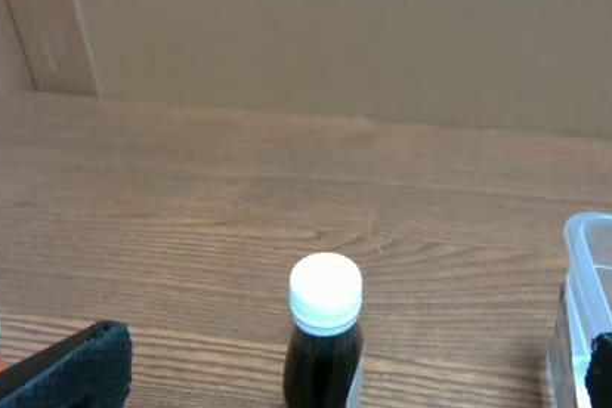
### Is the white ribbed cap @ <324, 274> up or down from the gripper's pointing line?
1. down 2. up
1

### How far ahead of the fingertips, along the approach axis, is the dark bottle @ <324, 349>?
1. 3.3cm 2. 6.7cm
2

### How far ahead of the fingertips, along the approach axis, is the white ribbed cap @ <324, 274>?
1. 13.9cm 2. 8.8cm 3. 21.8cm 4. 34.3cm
2

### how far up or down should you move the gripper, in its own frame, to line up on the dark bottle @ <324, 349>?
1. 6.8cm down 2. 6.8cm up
1

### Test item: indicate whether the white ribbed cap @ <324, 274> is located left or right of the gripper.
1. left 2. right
1

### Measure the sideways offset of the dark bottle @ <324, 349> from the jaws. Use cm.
1.2cm left.

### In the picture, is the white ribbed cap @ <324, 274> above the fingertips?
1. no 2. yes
2

